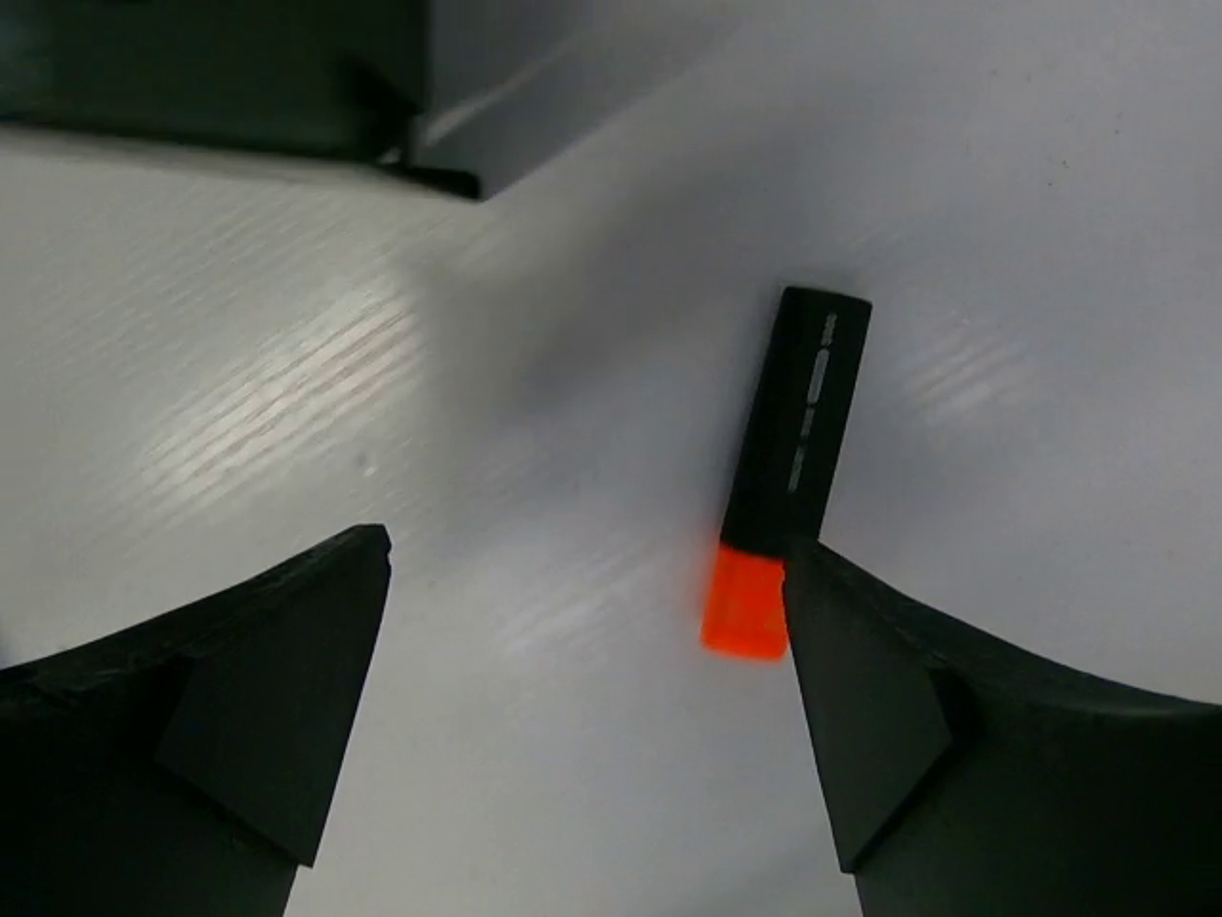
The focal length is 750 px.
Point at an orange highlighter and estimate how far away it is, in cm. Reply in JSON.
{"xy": [812, 362], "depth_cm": 19.3}
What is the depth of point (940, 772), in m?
0.08
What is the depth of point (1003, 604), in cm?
23.3
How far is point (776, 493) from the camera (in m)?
0.20
